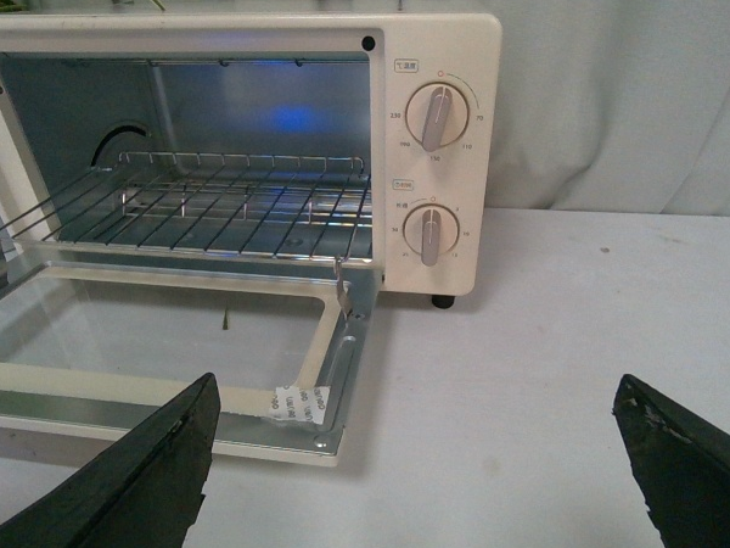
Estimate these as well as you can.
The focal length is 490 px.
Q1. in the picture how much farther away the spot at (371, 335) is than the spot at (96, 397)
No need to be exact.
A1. about 0.10 m

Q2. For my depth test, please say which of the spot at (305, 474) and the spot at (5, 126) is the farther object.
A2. the spot at (5, 126)

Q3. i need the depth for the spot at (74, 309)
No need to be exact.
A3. about 0.38 m

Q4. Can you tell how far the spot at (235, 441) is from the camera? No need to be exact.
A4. about 0.22 m

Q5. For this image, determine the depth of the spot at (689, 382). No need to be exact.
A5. about 0.31 m

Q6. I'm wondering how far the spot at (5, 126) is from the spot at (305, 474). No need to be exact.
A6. about 0.31 m

